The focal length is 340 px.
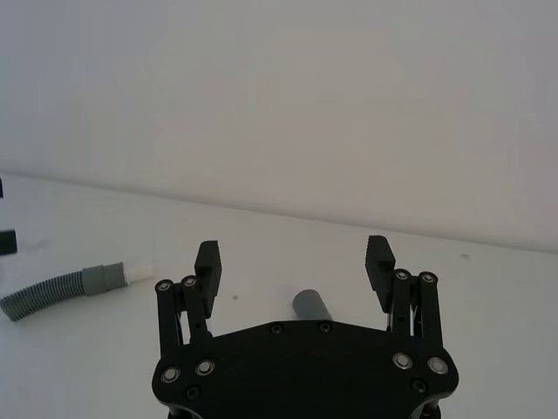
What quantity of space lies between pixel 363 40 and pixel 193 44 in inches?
7.54

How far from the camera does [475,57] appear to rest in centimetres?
34.4

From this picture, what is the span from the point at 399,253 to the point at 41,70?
51.1 cm

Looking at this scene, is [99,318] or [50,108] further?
[50,108]

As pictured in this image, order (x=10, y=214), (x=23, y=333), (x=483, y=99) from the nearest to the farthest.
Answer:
(x=23, y=333), (x=483, y=99), (x=10, y=214)

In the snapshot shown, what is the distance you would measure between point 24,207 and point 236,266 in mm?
312

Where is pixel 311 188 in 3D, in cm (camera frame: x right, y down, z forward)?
(4.1, -2.8, 45.6)

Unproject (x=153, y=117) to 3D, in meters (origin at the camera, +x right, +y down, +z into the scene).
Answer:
(-0.168, -0.121, 0.449)

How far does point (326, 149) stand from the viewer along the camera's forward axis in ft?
1.393

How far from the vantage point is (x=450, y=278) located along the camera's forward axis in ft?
1.267

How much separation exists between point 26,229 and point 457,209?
54.0 centimetres

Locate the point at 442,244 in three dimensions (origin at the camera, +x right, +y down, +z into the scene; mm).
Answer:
(206, 45, 435)

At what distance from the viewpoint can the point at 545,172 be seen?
0.387 metres

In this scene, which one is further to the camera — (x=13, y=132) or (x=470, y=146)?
(x=13, y=132)

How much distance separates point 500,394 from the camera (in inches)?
10.82

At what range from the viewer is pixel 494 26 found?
32.9 cm

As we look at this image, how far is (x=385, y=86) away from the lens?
374mm

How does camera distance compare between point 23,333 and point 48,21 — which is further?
point 48,21

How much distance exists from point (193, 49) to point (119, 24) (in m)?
0.092

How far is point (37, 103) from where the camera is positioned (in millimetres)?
464

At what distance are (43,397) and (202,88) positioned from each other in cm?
34.2

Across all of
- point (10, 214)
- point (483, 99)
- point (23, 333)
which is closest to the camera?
point (23, 333)

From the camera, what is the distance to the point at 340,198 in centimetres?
45.6
